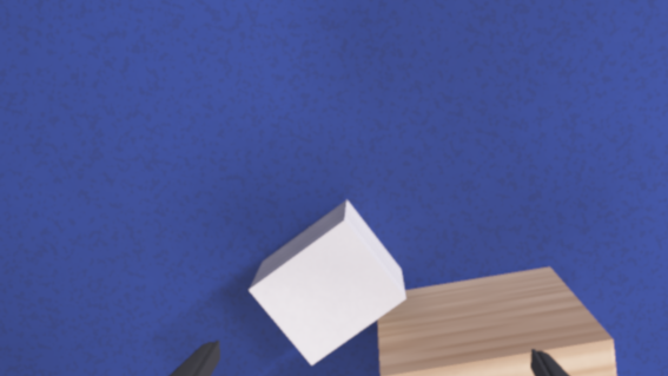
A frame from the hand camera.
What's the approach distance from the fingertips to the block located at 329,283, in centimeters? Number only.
7.3
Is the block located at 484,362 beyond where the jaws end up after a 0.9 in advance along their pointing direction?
Yes.
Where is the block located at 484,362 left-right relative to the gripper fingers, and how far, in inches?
1.2 right
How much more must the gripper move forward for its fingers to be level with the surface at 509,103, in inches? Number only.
3.9
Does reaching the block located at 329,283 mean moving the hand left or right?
left
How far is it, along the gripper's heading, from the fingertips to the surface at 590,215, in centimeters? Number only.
10.2
